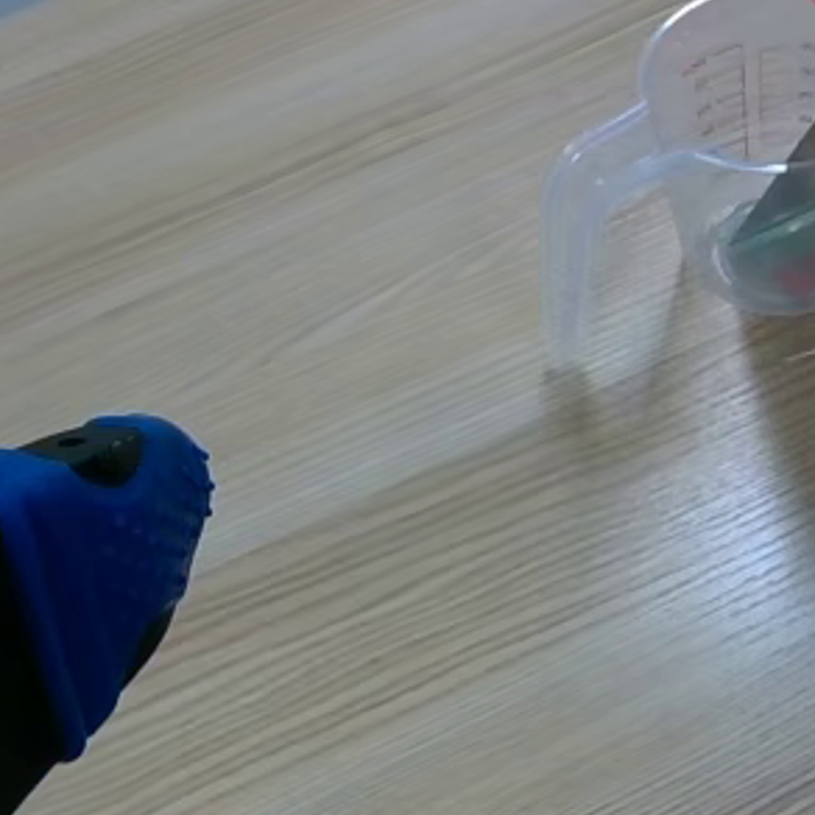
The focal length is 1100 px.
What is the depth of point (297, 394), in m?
0.409
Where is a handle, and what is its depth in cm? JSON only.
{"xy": [609, 163], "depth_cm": 34.4}
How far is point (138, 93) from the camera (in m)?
0.534
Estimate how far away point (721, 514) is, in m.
0.352
